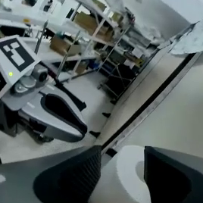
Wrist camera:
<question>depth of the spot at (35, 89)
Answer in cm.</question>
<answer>About 17.9 cm.</answer>
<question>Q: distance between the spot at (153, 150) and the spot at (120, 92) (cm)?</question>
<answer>About 248.3 cm.</answer>
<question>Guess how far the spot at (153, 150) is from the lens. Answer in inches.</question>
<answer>About 3.2 in.</answer>
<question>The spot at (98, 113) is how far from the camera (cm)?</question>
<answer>About 207.7 cm.</answer>
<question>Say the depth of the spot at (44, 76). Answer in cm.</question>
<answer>About 18.7 cm.</answer>
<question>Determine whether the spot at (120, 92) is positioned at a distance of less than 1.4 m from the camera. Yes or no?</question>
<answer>No.</answer>
